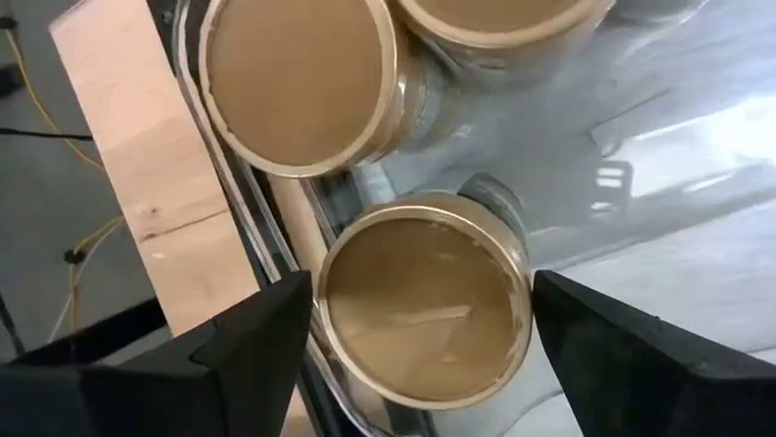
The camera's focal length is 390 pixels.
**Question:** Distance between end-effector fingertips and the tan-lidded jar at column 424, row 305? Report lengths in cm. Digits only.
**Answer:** 0.6

